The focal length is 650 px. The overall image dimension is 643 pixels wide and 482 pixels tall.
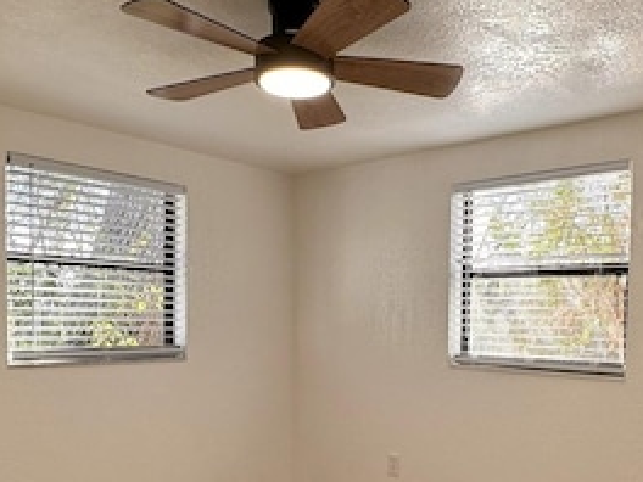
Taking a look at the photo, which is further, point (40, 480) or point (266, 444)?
point (266, 444)

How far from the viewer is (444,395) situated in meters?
3.42

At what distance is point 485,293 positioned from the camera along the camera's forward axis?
3.37 m

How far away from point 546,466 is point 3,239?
2.74 m

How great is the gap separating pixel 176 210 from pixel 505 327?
6.28 feet

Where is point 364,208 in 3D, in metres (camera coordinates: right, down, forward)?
(0.27, -0.16, 3.95)

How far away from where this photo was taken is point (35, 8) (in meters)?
2.18

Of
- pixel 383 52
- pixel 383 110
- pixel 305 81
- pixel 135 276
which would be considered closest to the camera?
pixel 305 81

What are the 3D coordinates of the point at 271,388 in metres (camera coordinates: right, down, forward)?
(-0.32, 0.97, 4.14)

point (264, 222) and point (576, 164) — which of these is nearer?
point (576, 164)

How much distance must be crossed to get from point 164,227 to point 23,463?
1.42m

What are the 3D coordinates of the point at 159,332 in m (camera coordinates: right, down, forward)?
(-0.89, 0.53, 3.66)

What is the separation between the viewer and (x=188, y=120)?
10.7 feet

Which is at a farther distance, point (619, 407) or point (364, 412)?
point (364, 412)

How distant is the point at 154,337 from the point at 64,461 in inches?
31.5

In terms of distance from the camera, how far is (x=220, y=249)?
3.93m

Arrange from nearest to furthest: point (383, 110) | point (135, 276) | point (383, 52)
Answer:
point (383, 52) → point (383, 110) → point (135, 276)

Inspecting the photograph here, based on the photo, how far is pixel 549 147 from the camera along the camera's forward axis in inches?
126

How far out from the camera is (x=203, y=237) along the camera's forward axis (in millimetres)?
3847

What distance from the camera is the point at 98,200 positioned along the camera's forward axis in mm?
3466

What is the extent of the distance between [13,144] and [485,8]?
7.24 ft

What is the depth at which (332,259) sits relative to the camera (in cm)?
410

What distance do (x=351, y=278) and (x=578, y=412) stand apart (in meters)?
1.59
